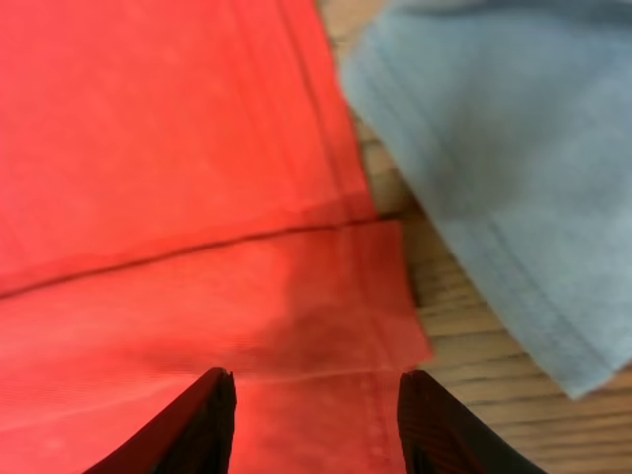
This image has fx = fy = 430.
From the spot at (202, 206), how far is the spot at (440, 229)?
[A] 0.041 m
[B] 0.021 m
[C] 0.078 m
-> [C]
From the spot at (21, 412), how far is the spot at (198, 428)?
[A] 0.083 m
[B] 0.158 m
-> [B]
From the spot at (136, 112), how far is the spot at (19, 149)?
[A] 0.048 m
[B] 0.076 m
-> [A]
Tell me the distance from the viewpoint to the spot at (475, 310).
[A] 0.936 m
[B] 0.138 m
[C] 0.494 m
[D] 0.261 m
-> [B]
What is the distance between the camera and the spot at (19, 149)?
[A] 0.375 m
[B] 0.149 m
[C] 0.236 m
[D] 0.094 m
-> [B]
